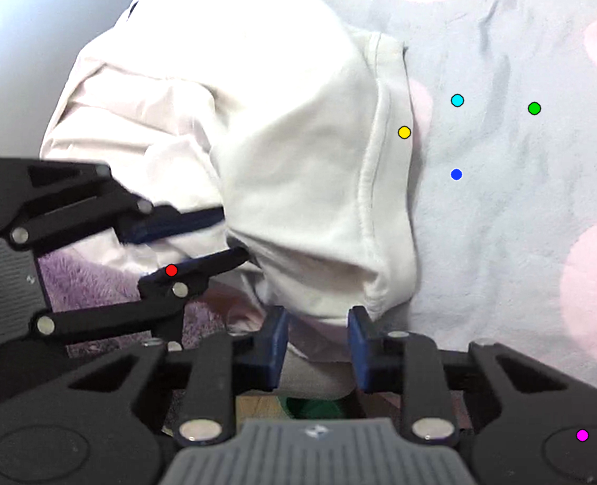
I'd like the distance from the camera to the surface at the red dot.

Around 6.6in

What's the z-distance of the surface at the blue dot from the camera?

Around 7.7in

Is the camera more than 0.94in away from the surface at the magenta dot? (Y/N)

Y

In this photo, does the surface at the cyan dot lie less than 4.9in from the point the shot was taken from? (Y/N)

N

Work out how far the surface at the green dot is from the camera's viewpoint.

Around 7.1in

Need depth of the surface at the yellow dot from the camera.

Around 8.2in

